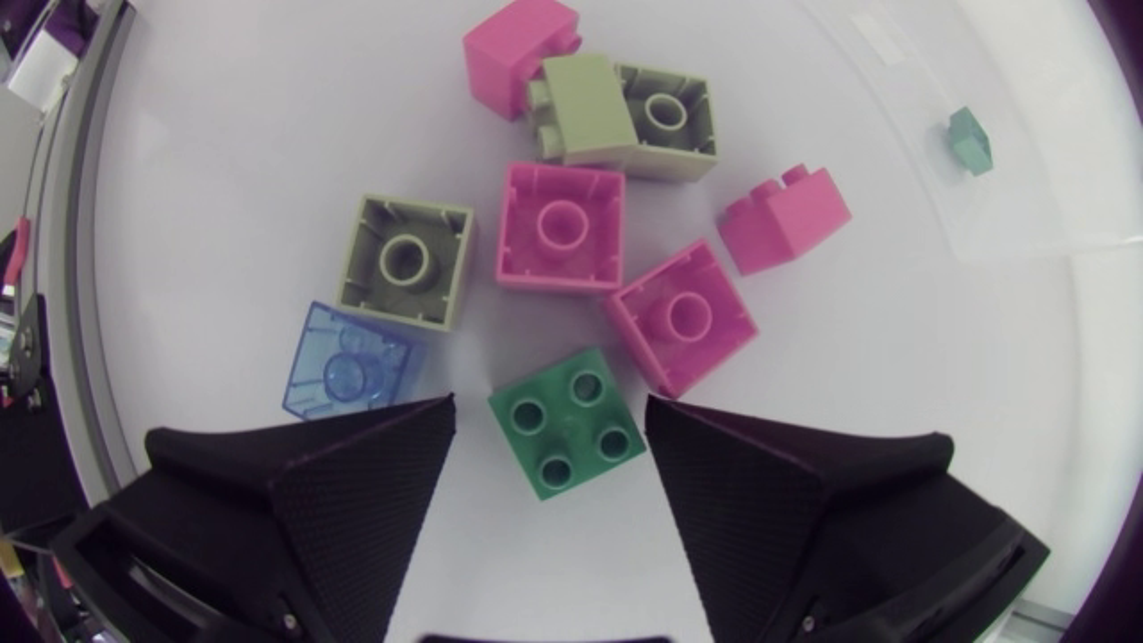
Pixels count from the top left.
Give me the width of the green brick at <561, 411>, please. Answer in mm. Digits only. 31
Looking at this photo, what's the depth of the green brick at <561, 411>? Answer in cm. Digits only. 10.1
